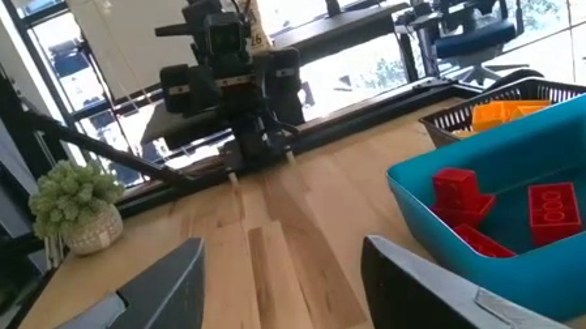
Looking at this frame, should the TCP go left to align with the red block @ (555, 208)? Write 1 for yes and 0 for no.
0
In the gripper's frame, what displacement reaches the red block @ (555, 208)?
0.241 m to the right; 0.085 m down; 0.219 m forward
